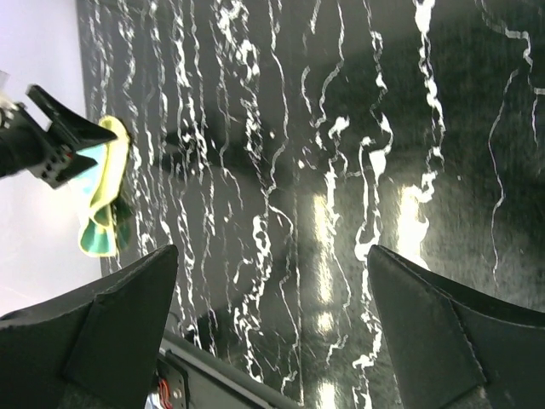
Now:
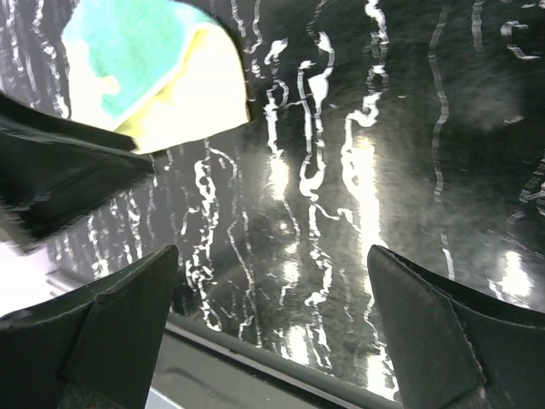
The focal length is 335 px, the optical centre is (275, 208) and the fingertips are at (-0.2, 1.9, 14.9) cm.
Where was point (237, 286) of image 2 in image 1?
[283, 340]
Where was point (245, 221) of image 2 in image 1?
[298, 278]
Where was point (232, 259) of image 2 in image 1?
[281, 312]
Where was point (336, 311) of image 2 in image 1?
[384, 377]
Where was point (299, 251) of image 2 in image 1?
[349, 312]
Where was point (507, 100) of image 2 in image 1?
out of view
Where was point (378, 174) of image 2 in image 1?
[433, 246]
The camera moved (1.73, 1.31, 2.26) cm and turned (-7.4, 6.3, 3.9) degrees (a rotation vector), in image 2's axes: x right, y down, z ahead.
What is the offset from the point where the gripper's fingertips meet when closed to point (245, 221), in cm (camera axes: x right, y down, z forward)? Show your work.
In image 1: (298, 278)
Lens distortion: small
With the camera's turn undone = (298, 278) rotated by (7.4, -6.3, -3.9) degrees = (264, 233)
Disparity in x = 264 - 245 = 19 px
Pixels from centre = 264 - 275 = -11 px
Depth = (focal length * move right - pixels from centre * move ahead) / disparity = (335 * 1.73 - (-11) * 2.26) / 19 = (579.55 - (-24.86)) / 19 = 604.41 / 19 = 31.8 cm
Right of the camera = (x - centre x) * depth / focal length = (245 - 275) * 31.8 / 335 = -2.8 cm
Down from the camera = (y - centre y) * depth / focal length = (221 - 208) * 31.8 / 335 = 1.2 cm
Offset = (right, down, depth) - fingertips = (-2.8, 1.2, 31.8) - (-0.2, 1.9, 14.9) = (-2.6, -0.7, 16.9) cm
Would the fingertips close on that exact spot? no
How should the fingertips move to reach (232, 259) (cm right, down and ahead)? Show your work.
In image 1: (281, 312)
Lens distortion: small
With the camera's turn undone = (281, 312) rotated by (7.4, -6.3, -3.9) degrees = (250, 267)
Disparity in x = 250 - 232 = 18 px
Pixels from centre = 250 - 275 = -25 px
Depth = (focal length * move right - pixels from centre * move ahead) / disparity = (335 * 1.73 - (-25) * 2.26) / 18 = (579.55 - (-56.5)) / 18 = 636.05 / 18 = 35.3 cm
Right of the camera = (x - centre x) * depth / focal length = (232 - 275) * 35.3 / 335 = -4.5 cm
Down from the camera = (y - centre y) * depth / focal length = (259 - 208) * 35.3 / 335 = 5.4 cm
Offset = (right, down, depth) - fingertips = (-4.5, 5.4, 35.3) - (-0.2, 1.9, 14.9) = (-4.3, 3.5, 20.4) cm
Would the fingertips close on that exact spot? no
